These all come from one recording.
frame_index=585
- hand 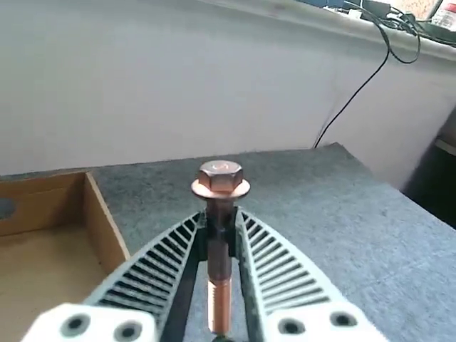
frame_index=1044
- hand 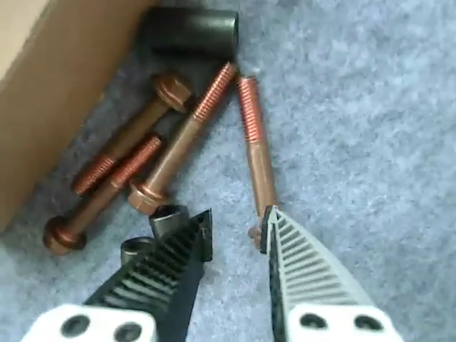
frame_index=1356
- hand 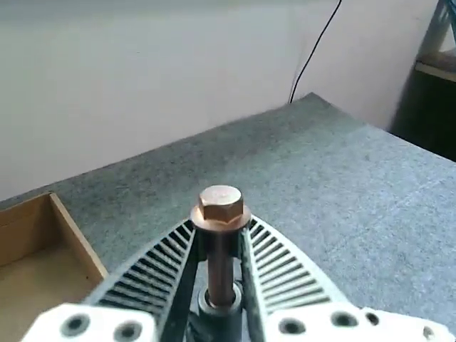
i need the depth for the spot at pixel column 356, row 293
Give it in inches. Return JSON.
{"answer_in": 12.8}
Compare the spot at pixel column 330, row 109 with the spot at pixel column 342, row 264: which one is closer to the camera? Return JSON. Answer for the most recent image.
{"answer": "spot at pixel column 342, row 264"}
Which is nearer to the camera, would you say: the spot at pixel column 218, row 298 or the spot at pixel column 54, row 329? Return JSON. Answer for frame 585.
{"answer": "spot at pixel column 54, row 329"}
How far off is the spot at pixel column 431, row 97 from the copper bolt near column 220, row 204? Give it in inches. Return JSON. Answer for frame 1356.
{"answer_in": 46.3}
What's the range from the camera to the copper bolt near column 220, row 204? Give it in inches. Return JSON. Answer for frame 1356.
{"answer_in": 4.3}
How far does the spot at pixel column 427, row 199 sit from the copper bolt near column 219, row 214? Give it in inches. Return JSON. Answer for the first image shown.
{"answer_in": 49.7}
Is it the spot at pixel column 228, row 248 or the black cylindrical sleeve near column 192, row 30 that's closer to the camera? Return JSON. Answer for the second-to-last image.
{"answer": "black cylindrical sleeve near column 192, row 30"}
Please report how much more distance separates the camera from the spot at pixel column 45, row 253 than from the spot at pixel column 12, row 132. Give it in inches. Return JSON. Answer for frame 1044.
{"answer_in": 2.4}
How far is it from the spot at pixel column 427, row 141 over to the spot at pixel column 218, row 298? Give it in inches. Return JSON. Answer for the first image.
{"answer_in": 40.1}
